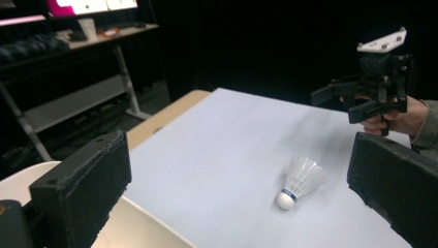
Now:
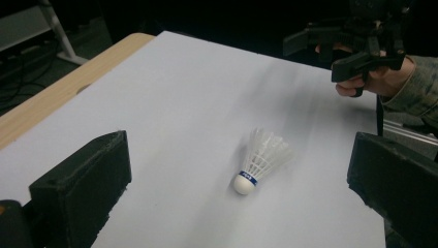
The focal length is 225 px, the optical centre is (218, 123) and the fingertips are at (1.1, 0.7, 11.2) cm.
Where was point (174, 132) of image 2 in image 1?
[226, 163]
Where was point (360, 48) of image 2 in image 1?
[374, 96]
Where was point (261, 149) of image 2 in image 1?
[299, 171]
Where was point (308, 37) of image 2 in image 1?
[332, 91]
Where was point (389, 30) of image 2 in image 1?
[396, 82]
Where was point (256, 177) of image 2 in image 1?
[296, 194]
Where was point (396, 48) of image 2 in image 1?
[399, 96]
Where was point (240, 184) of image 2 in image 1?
[282, 200]
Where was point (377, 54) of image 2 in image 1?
[385, 101]
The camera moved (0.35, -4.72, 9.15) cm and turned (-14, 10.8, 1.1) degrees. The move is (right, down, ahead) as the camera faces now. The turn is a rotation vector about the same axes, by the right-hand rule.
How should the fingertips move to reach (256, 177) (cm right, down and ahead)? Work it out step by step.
In image 1: (296, 194)
Lens distortion: small
Without the rotation = (296, 194) rotated by (14, -10.8, -1.1) degrees = (249, 134)
Parallax in y = 134 - 177 = -43 px
Pixels from centre = 134 - 123 = 11 px
Depth = (focal length * move down - pixels from centre * move ahead) / parallax = (225 * (-4.72) - 11 * 9.15) / (-43) = (-1062 - 100.65) / (-43) = -1162.65 / (-43) = 27.0 cm
Right of the camera = (x - centre x) * depth / focal length = (256 - 218) * 27.0 / 225 = 4.6 cm
Down from the camera = (y - centre y) * depth / focal length = (177 - 123) * 27.0 / 225 = 6.5 cm
Offset = (right, down, depth) - fingertips = (4.6, 6.5, 27.0) - (1.1, 0.7, 11.2) = (3.5, 5.8, 15.8) cm
Between the fingers? no
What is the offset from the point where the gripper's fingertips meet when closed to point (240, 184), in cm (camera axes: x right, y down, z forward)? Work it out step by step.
In image 1: (282, 200)
Lens distortion: small
Without the rotation = (282, 200) rotated by (14, -10.8, -1.1) degrees = (237, 140)
Parallax in y = 140 - 184 = -44 px
Pixels from centre = 140 - 123 = 17 px
Depth = (focal length * move down - pixels from centre * move ahead) / parallax = (225 * (-4.72) - 17 * 9.15) / (-44) = (-1062 - 155.55) / (-44) = -1217.55 / (-44) = 27.7 cm
Right of the camera = (x - centre x) * depth / focal length = (240 - 218) * 27.7 / 225 = 2.7 cm
Down from the camera = (y - centre y) * depth / focal length = (184 - 123) * 27.7 / 225 = 7.5 cm
Offset = (right, down, depth) - fingertips = (2.7, 7.5, 27.7) - (1.1, 0.7, 11.2) = (1.6, 6.8, 16.5) cm
Between the fingers? no
